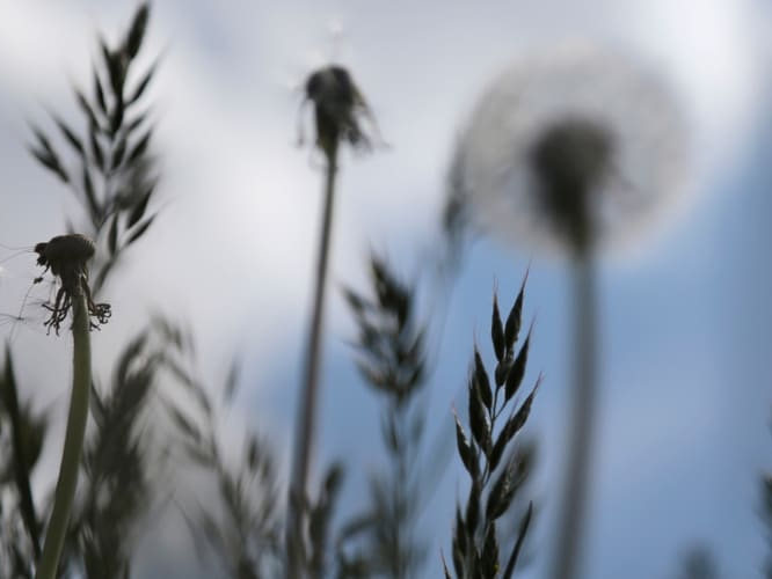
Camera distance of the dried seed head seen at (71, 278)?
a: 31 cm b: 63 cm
a
